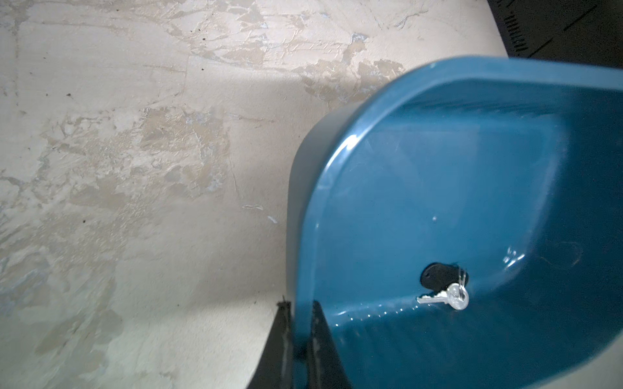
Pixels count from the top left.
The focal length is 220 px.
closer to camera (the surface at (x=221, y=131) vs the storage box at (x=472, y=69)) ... The storage box at (x=472, y=69).
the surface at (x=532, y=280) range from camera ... 0.171 m.
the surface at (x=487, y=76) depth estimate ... 0.062 m.
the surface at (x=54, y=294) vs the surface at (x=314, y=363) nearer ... The surface at (x=314, y=363).
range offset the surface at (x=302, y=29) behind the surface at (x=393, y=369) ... 0.103 m.
